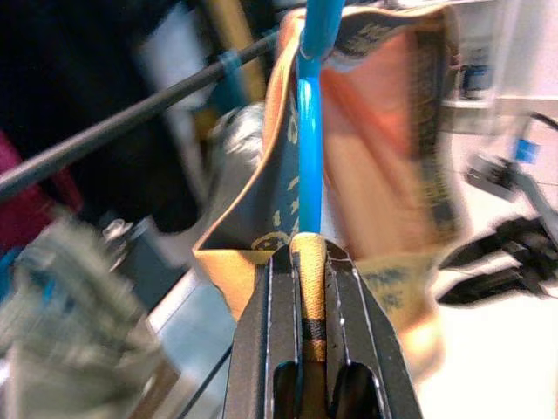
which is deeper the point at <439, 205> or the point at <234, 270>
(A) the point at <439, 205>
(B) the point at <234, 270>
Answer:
A
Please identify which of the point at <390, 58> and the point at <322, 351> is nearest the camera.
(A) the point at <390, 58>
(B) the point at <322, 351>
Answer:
B
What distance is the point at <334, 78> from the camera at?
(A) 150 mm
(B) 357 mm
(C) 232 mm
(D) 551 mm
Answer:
A
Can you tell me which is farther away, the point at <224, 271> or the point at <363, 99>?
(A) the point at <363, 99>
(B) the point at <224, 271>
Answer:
A
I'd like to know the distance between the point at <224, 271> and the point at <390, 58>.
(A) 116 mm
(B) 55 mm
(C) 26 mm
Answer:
A
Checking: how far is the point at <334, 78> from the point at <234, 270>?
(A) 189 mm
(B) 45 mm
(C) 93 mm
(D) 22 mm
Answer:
C
